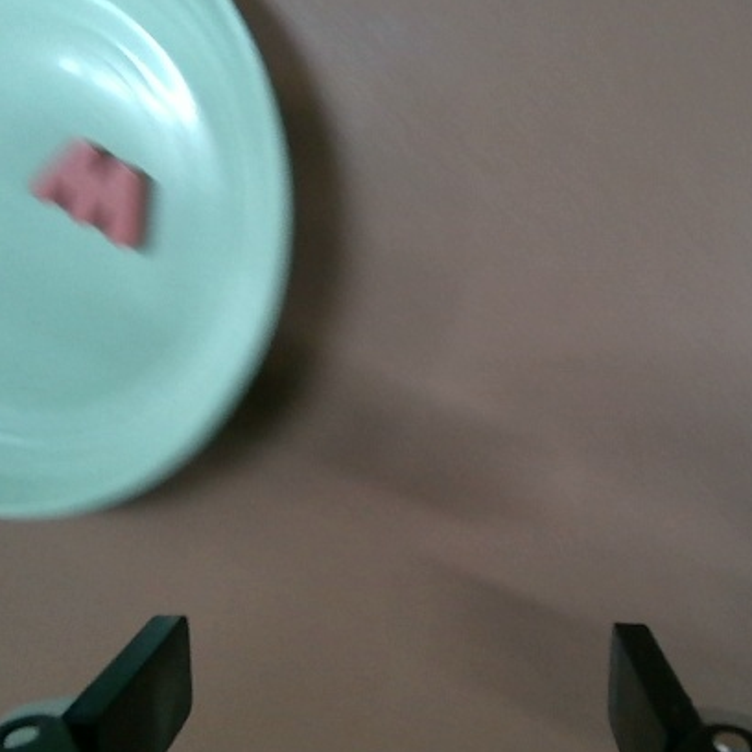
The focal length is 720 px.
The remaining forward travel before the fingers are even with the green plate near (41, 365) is 8 cm.
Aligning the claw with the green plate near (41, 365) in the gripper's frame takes 13 cm to the left and 6 cm up.
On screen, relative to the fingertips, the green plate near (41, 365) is higher.
